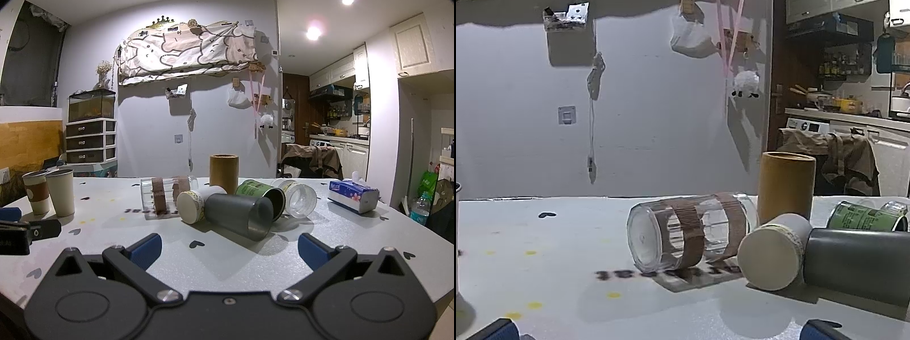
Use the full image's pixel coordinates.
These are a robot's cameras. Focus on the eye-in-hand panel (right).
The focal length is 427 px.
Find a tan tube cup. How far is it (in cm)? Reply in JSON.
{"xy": [785, 186], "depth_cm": 49.9}
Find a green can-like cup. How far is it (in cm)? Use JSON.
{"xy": [867, 216], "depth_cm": 45.3}
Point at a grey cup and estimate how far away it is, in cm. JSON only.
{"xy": [858, 265], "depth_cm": 38.2}
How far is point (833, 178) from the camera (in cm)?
150.1
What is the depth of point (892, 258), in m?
0.36
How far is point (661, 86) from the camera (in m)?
1.35
